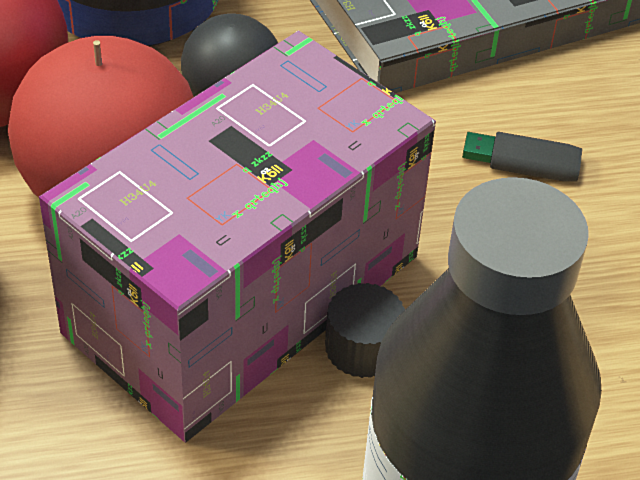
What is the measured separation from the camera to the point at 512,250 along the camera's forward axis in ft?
1.014

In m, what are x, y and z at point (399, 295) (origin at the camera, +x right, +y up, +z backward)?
(0.030, -0.021, -0.536)

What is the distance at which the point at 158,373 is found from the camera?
47.1cm

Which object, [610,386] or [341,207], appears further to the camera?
[610,386]

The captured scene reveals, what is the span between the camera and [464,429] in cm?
33.3

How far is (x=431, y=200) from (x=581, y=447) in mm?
231

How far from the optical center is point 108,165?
472mm

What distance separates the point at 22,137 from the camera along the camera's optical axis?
517 millimetres

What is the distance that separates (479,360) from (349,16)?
12.34 inches

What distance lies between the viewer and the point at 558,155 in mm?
579

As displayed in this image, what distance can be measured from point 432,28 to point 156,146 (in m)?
0.177

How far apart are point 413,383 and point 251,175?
0.496ft

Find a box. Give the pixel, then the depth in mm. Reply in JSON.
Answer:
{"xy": [236, 228], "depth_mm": 456}

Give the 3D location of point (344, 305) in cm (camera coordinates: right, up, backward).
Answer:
(0.9, -2.3, -50.6)

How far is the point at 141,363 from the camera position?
1.564 feet

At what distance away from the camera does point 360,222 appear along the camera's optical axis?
1.621ft

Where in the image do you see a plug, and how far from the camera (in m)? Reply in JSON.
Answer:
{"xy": [525, 155], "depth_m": 0.578}

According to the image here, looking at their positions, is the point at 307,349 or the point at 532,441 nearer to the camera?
the point at 532,441
